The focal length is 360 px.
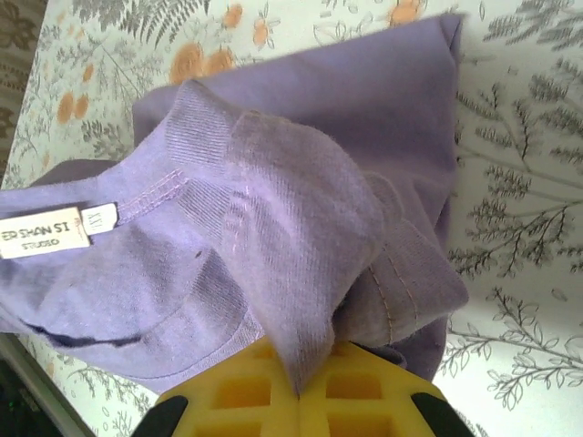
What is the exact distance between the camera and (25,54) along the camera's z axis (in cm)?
54.8

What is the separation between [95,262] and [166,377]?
0.164 ft

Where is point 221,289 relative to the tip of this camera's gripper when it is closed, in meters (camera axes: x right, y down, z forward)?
(-0.025, -0.012, 0.022)

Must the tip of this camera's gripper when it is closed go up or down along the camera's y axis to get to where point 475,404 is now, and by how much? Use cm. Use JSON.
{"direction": "down", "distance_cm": 4.4}

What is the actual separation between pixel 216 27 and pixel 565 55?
0.233m

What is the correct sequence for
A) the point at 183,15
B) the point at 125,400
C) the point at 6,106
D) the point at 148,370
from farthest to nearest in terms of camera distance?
the point at 6,106 > the point at 183,15 > the point at 125,400 > the point at 148,370

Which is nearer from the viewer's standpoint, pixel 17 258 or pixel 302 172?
pixel 302 172

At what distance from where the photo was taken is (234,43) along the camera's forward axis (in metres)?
0.263

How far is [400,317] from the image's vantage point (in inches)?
3.50

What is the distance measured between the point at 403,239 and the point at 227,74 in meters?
0.205

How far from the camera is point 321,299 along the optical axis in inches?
2.73

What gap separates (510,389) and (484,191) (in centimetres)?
8.3

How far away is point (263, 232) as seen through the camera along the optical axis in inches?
3.02

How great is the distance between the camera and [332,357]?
0.251 feet

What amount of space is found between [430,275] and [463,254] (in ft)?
0.252

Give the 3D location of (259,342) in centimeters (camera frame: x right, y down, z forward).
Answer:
(-0.8, 3.0, 8.6)

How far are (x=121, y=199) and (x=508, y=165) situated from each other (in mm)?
159

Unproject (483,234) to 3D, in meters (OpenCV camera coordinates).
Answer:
(0.084, 0.007, 0.156)

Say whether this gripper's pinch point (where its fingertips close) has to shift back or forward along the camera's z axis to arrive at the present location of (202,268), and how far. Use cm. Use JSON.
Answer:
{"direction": "forward", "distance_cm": 2.3}

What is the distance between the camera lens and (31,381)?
1.192 ft

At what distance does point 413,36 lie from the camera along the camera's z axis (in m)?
0.180

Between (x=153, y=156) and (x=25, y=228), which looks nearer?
(x=153, y=156)

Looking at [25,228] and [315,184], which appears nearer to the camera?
[315,184]

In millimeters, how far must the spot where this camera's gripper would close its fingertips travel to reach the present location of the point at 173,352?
54

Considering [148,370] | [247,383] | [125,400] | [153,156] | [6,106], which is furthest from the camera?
[6,106]

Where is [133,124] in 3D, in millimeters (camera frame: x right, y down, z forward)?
(-139, -82, 307)

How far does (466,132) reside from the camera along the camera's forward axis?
0.543 ft
